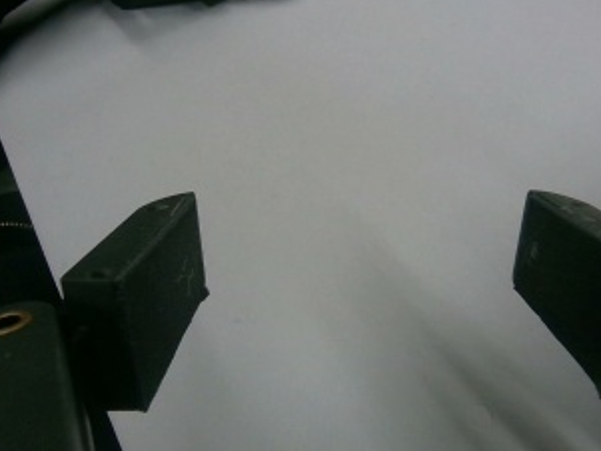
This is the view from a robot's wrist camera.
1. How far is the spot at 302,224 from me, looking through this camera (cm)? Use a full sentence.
From the viewpoint of this photo, the spot at 302,224 is 18.7 cm away.
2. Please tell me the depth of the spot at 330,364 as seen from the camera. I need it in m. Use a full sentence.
The spot at 330,364 has a depth from the camera of 0.149 m.
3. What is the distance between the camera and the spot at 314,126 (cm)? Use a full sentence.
In camera coordinates, the spot at 314,126 has a depth of 22.1 cm.
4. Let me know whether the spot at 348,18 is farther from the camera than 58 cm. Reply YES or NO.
NO.
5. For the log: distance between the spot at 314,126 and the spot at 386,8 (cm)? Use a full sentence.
The direct distance between the spot at 314,126 and the spot at 386,8 works out to 10.5 cm.
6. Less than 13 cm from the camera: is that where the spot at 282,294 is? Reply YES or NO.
NO.
